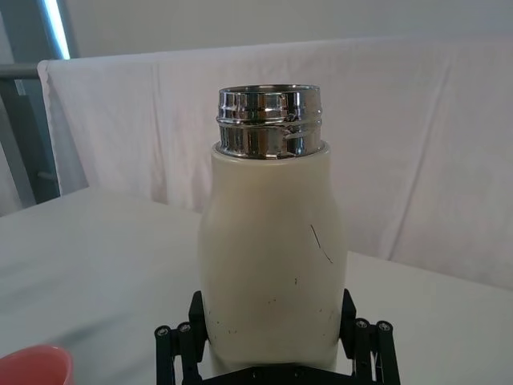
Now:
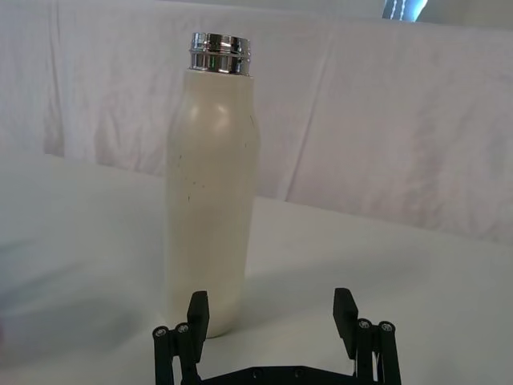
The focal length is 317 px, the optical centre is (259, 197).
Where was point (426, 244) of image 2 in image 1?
out of view
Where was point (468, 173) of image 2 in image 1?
out of view
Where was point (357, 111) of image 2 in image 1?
[486, 151]
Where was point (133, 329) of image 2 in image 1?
out of view
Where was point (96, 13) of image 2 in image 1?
[189, 67]
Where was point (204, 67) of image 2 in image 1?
moved
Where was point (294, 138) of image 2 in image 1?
[400, 184]
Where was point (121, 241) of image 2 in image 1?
hidden
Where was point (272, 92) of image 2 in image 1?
[371, 133]
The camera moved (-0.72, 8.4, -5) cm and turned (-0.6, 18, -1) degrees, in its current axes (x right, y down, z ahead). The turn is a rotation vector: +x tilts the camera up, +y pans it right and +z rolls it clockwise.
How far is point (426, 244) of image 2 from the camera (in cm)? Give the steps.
Match in image 1: out of view, so can't triangulate
Depth by eye ≈ 45.9 cm
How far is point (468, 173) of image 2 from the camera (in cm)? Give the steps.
Match in image 1: out of view, so can't triangulate
Depth by eye ≈ 52.5 cm
